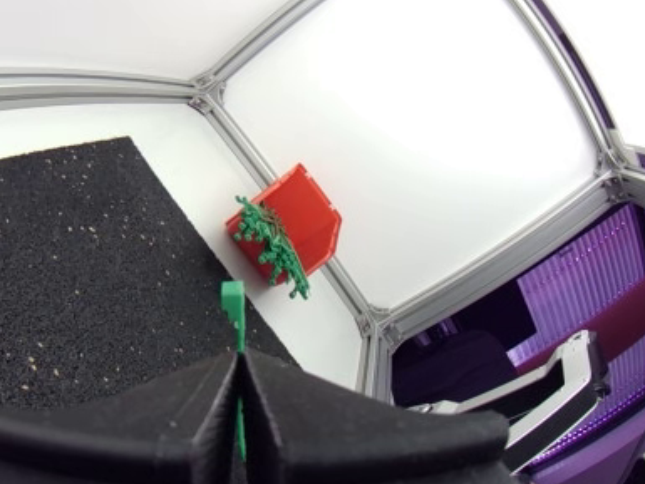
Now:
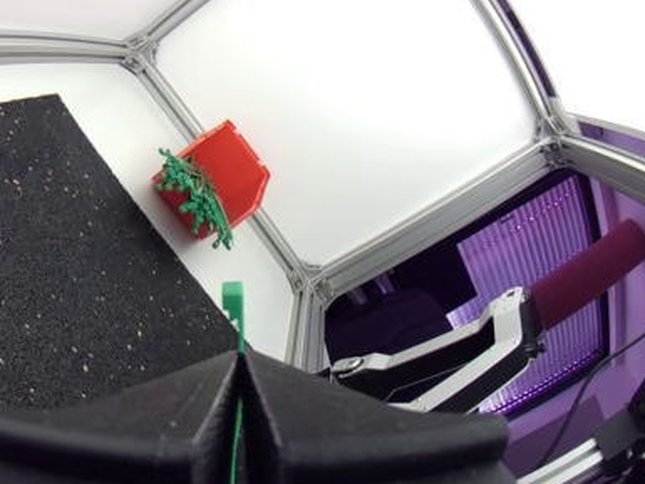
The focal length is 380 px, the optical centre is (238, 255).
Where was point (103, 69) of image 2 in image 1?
[171, 110]
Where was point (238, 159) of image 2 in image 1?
[310, 204]
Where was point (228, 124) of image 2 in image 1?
[300, 168]
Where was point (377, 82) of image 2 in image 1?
[444, 122]
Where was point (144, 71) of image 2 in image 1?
[212, 111]
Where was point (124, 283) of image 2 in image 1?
[202, 334]
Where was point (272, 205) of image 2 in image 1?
[342, 249]
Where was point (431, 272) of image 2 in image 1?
[491, 309]
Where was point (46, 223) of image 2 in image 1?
[123, 273]
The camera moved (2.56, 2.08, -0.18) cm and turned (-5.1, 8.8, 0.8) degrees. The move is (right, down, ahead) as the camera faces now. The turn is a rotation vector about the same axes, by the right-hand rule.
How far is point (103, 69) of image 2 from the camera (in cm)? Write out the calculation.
Match in image 1: (171, 110)
Lens distortion: too large to triangulate
Estimated depth: about 66.3 cm
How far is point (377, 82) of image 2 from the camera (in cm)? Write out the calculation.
Match in image 1: (444, 122)
Lens distortion: too large to triangulate
Estimated depth: about 72.1 cm
